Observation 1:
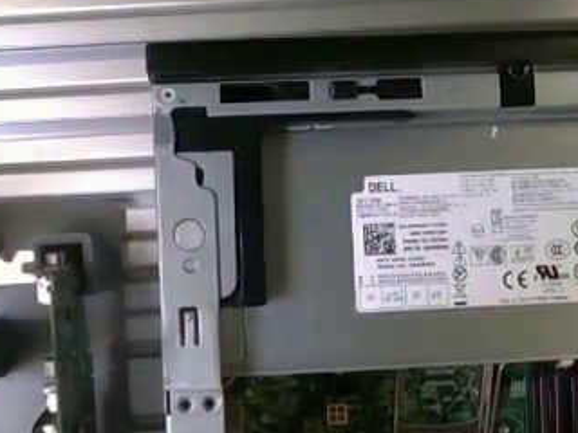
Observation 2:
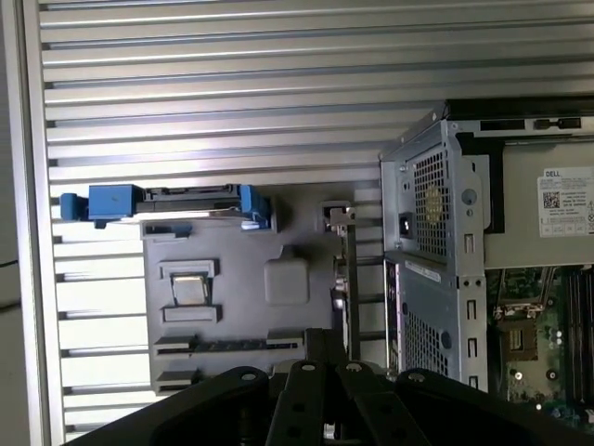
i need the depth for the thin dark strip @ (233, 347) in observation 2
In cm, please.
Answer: 36.2 cm
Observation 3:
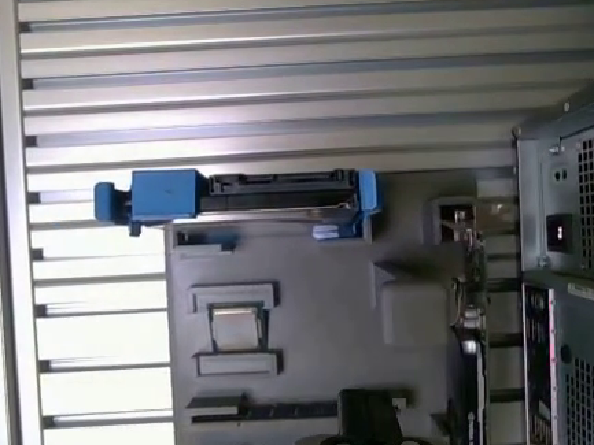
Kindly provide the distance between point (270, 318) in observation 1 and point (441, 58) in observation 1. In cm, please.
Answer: 9.4 cm
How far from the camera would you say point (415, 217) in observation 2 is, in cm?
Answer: 31.8 cm
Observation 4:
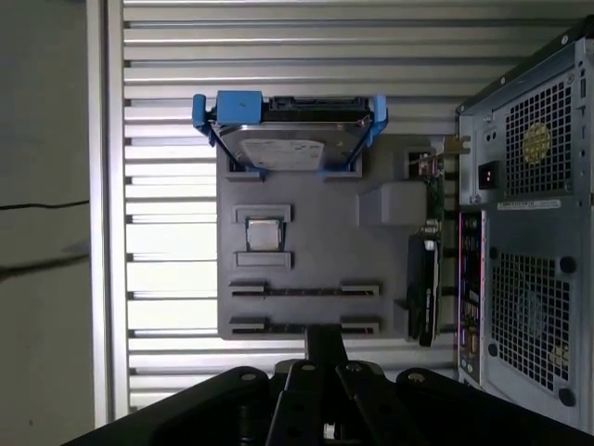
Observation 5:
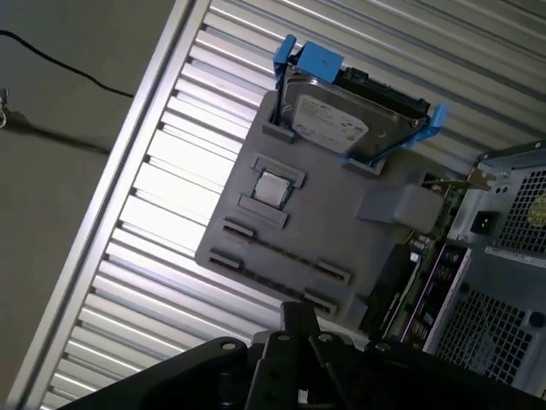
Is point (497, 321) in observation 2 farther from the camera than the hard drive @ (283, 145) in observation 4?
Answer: Yep
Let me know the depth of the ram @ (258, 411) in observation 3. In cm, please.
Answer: 36.5 cm
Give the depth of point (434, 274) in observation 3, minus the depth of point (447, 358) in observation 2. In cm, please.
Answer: 14.2 cm
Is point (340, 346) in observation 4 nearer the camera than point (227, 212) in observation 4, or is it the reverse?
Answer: Point (340, 346) in observation 4
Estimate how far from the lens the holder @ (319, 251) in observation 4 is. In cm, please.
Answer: 37.1 cm
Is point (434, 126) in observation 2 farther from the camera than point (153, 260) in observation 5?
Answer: Nope
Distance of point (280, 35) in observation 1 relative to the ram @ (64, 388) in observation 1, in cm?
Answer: 21.5 cm
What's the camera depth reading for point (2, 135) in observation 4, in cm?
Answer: 117.0 cm
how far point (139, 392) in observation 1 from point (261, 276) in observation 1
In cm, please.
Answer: 18.7 cm
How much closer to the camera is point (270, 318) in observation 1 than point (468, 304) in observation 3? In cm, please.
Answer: 8.0 cm
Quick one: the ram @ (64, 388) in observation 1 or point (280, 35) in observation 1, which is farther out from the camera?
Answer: Point (280, 35) in observation 1
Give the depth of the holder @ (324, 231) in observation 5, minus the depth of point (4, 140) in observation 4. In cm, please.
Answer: -80.1 cm
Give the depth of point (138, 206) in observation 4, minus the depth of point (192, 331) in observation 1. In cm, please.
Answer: 17.1 cm
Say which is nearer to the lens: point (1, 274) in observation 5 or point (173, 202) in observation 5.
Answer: Point (173, 202) in observation 5
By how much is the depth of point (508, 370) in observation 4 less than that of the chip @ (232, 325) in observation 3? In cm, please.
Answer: 8.0 cm
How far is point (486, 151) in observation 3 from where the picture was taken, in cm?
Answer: 37.5 cm
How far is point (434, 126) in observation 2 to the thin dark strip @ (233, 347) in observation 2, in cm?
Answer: 26.9 cm
